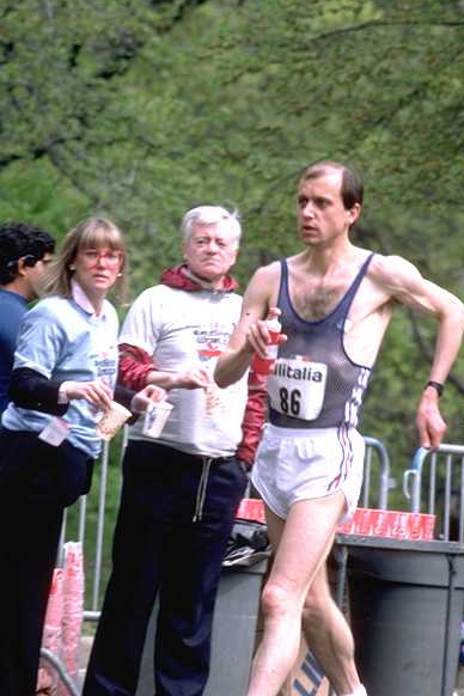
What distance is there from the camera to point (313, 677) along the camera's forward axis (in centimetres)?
2013

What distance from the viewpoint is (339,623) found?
576 inches

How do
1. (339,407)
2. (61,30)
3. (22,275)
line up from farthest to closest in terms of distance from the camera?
(61,30) → (22,275) → (339,407)

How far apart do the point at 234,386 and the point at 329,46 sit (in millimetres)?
22728

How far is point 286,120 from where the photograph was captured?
43.3 metres

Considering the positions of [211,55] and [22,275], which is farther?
[211,55]

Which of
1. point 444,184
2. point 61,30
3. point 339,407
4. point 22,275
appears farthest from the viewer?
point 61,30

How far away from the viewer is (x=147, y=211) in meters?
43.9

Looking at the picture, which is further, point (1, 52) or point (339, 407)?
point (1, 52)

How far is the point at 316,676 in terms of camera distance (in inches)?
792

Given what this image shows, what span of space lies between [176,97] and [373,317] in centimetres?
3556

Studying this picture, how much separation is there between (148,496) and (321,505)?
211 cm

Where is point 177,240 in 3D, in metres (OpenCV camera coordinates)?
(-0.60, -1.18, 43.25)

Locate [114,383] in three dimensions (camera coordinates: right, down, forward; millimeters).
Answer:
(-465, 139, 15498)

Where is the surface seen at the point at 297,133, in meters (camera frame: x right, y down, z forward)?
(0.80, -2.63, 48.07)

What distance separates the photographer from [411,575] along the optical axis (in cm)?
1969

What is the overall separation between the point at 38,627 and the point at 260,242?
25656 mm

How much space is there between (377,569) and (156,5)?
31.8 metres

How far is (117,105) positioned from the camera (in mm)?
45152

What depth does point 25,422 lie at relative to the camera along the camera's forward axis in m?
15.3

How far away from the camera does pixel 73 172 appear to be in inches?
1759

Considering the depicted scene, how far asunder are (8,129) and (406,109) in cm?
723

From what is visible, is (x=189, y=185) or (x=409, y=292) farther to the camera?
(x=189, y=185)
